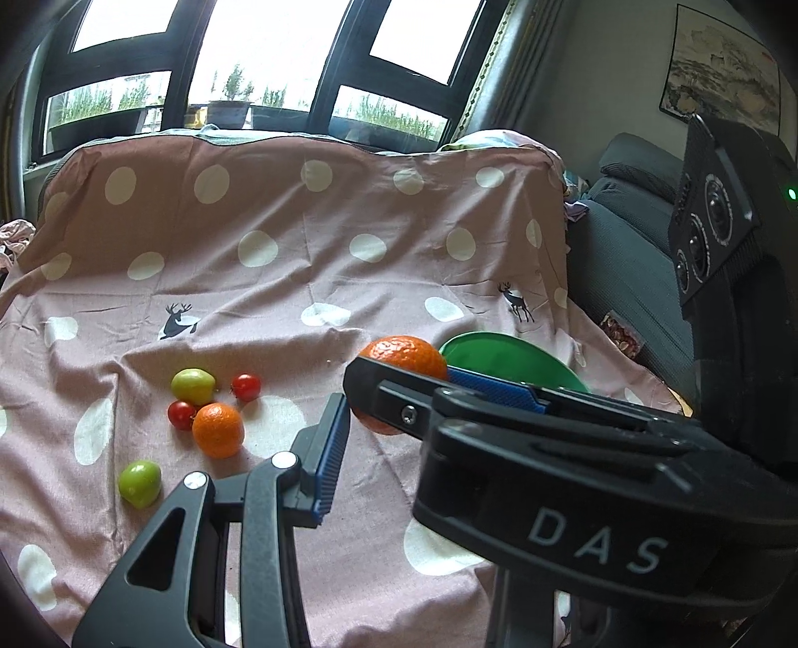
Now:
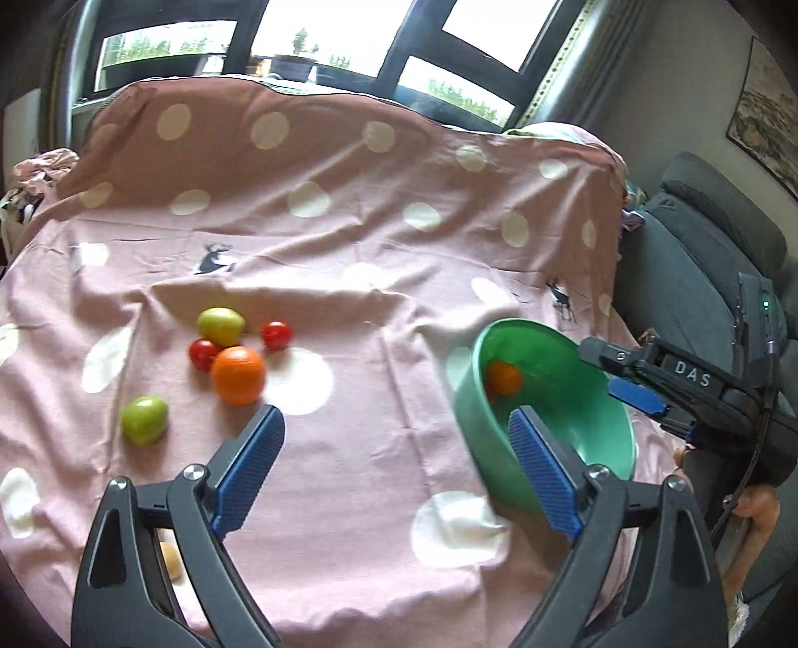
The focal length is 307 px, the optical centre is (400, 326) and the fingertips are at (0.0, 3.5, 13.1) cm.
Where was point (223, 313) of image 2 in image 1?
[194, 374]
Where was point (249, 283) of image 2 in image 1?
[213, 341]
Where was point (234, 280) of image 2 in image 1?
[198, 340]
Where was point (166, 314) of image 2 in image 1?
[142, 381]
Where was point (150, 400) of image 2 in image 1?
[142, 464]
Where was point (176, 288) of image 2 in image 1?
[146, 355]
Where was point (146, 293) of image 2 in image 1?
[120, 363]
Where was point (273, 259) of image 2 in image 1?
[231, 313]
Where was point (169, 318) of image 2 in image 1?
[145, 384]
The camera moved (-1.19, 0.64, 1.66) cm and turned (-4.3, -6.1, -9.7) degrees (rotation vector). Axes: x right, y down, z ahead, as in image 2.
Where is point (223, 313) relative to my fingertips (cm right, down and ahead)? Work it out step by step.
In image 1: (194, 374)
Lens distortion: too large to triangulate
Depth ≈ 23.5 cm
Right of the camera ≈ -15.4 cm
Down from the camera ≈ -1.1 cm
From the fingertips = (right, down, depth) - fingertips = (-15.4, -1.1, 23.5) - (0.0, 3.5, 13.1) = (-15.4, -4.6, 10.4) cm
Would closing now pinch that exact spot? no
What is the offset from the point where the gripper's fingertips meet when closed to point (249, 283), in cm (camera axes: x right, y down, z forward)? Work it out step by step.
In image 1: (213, 341)
Lens distortion: too large to triangulate
Depth ≈ 27.0 cm
Right of the camera ≈ -14.7 cm
Down from the camera ≈ -4.1 cm
From the fingertips = (right, down, depth) - fingertips = (-14.7, -4.1, 27.0) - (0.0, 3.5, 13.1) = (-14.7, -7.6, 13.9) cm
Would closing now pinch that exact spot? no
